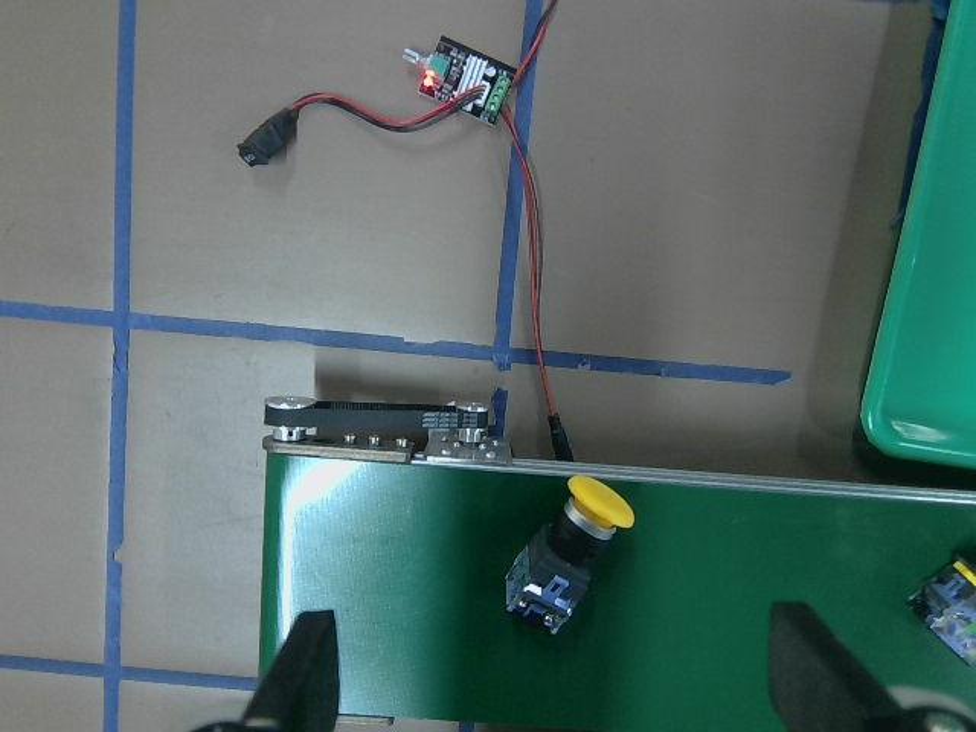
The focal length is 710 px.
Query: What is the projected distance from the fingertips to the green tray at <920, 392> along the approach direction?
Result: Roughly 11.6 inches
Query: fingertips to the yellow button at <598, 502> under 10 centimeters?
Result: No
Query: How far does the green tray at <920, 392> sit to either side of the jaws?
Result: Right 10.2 inches
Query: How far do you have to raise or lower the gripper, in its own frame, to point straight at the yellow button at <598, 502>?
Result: Down 1.3 inches
